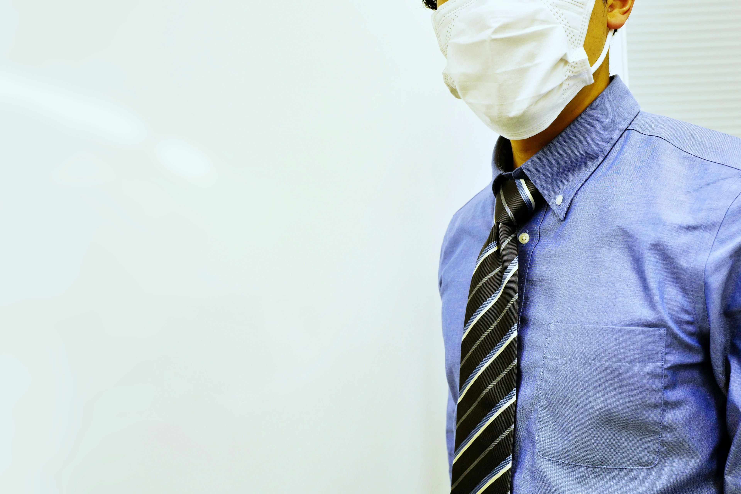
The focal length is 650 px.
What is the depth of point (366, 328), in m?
0.72
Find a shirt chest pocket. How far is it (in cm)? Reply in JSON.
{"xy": [601, 396], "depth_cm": 49.9}
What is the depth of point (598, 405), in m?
0.50
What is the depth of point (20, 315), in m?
0.45
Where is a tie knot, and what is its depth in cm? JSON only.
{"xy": [516, 201], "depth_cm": 58.2}
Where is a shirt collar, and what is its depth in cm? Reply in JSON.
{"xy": [573, 148], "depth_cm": 56.2}
